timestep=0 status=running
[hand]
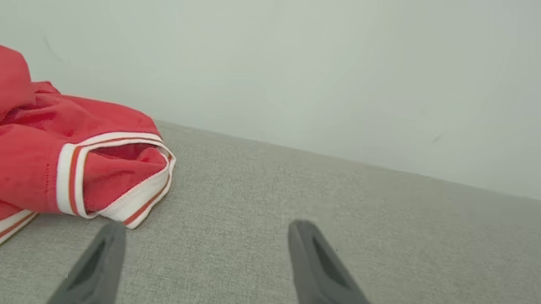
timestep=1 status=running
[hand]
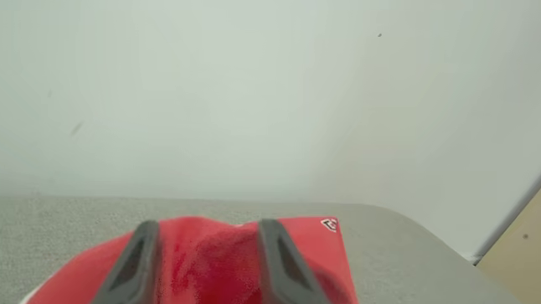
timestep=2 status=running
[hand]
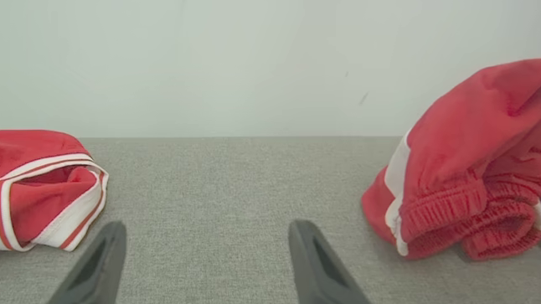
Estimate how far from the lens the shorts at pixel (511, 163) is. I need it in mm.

281 mm, roughly.

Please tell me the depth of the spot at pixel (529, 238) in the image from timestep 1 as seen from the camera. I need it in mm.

The camera is 1163 mm from the spot at pixel (529, 238) in the image from timestep 1.

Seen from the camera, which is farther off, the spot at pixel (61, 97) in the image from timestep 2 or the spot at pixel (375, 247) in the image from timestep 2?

Probably the spot at pixel (61, 97) in the image from timestep 2.

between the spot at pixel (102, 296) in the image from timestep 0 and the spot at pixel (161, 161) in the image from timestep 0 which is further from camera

Farther: the spot at pixel (161, 161) in the image from timestep 0

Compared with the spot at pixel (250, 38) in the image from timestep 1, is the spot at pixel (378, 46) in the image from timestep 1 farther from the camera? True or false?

True.

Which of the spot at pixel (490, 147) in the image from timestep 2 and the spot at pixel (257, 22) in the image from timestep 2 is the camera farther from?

Looks like the spot at pixel (257, 22) in the image from timestep 2.

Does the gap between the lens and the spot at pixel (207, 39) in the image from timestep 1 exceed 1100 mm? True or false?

False.

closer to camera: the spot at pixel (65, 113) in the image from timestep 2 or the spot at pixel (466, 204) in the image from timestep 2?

The spot at pixel (466, 204) in the image from timestep 2, it seems.

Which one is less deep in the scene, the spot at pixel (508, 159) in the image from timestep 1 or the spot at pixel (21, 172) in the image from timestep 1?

The spot at pixel (21, 172) in the image from timestep 1 is in front.

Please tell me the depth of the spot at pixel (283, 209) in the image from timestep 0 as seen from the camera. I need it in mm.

Looks like 326 mm.

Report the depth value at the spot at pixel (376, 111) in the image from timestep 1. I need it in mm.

The depth is 712 mm.

